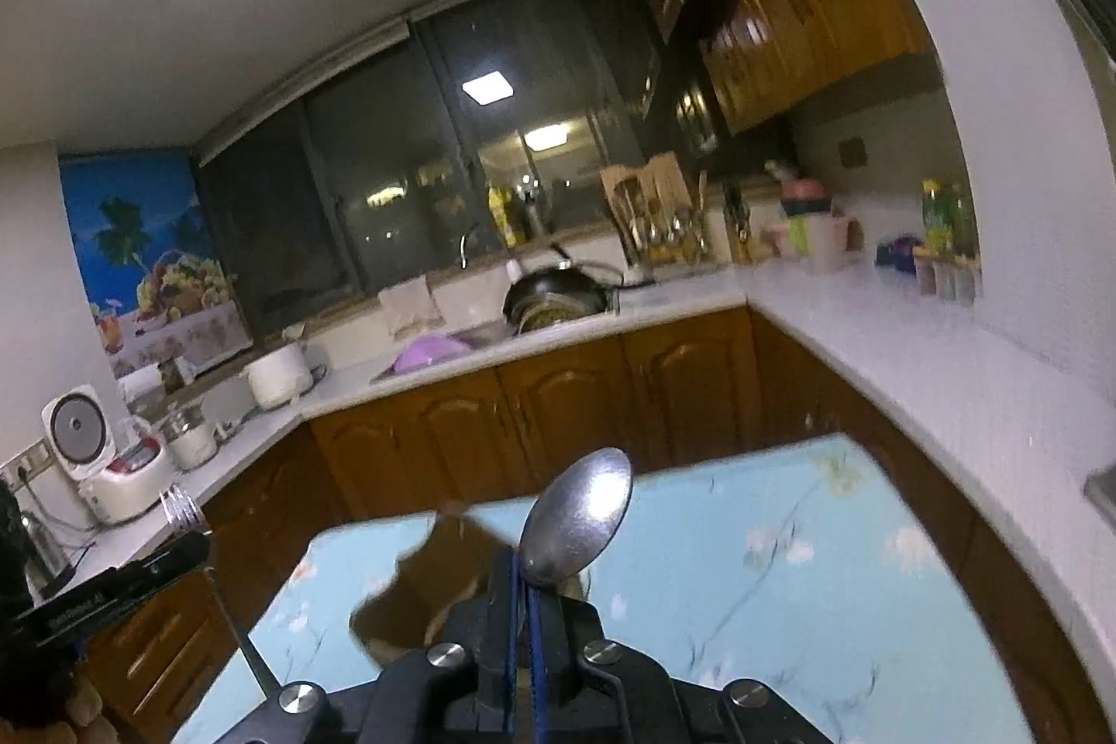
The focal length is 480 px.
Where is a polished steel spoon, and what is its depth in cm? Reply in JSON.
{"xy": [579, 517], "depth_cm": 10.4}
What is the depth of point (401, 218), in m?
1.72
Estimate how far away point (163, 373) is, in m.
1.42
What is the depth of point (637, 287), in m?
1.20
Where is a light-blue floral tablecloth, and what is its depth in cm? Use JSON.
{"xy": [776, 563], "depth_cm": 35.1}
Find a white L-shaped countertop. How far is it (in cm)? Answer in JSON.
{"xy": [893, 354], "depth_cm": 48.7}
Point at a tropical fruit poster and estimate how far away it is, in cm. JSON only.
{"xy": [141, 253], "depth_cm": 142.9}
